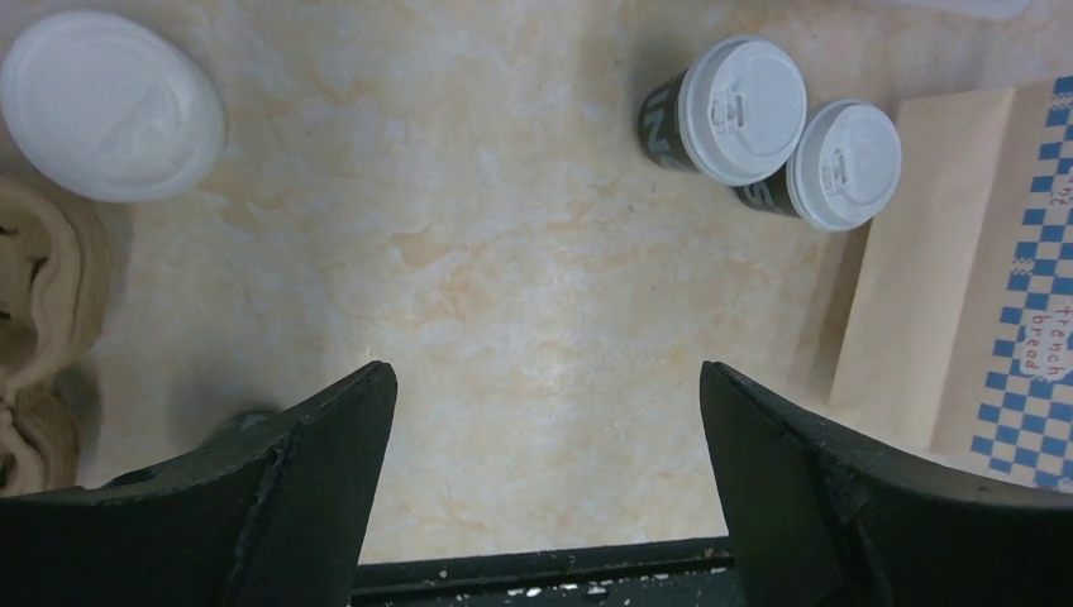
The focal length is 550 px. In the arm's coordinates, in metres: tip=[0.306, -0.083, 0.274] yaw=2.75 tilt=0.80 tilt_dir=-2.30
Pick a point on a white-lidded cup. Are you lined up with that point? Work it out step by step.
White-lidded cup: at (111, 104)
Where the gripper would land, going straight down: (427, 287)
Offset right in the picture ≈ -0.166 m
Offset up in the picture ≈ 0.103 m
Picture right, in the arm's axes = (cos(yaw), sin(yaw)) = (cos(2.75), sin(2.75)) = (-0.924, 0.382)
Picture up, in the arm's axes = (-sin(yaw), cos(yaw)) = (-0.382, -0.924)
Move = offset right * picture right + offset up * picture up = -0.166 * (-0.924, 0.382) + 0.103 * (-0.382, -0.924) = (0.114, -0.159) m
Goal = tip + move = (0.306, -0.083) + (0.114, -0.159) = (0.420, -0.242) m
Length of the move = sqrt(0.114^2 + (-0.159)^2) = 0.196 m
Lined up (within 0.02 m)? 0.196 >= 0.02, so no
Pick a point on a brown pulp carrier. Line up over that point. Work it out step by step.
Brown pulp carrier: at (36, 297)
Where the gripper would land, going straight down: (427, 287)
Offset right in the picture ≈ -0.191 m
Offset up in the picture ≈ 0.008 m
Picture right, in the arm's axes = (cos(yaw), sin(yaw)) = (cos(2.75), sin(2.75)) = (-0.924, 0.382)
Picture up, in the arm's axes = (-sin(yaw), cos(yaw)) = (-0.382, -0.924)
Move = offset right * picture right + offset up * picture up = -0.191 * (-0.924, 0.382) + 0.008 * (-0.382, -0.924) = (0.173, -0.080) m
Goal = tip + move = (0.306, -0.083) + (0.173, -0.080) = (0.479, -0.163) m
Length of the move = sqrt(0.173^2 + (-0.080)^2) = 0.191 m
Already lined up (within 0.02 m)? 0.191 >= 0.02, so no
